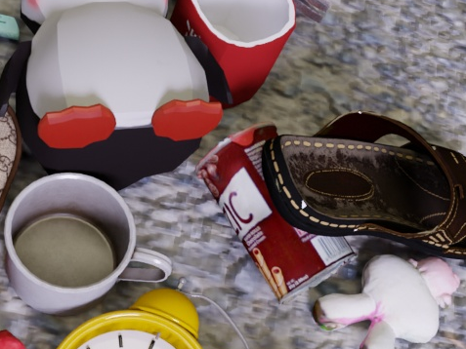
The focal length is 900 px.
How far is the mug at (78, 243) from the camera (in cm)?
61.5
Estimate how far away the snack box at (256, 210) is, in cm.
67.1
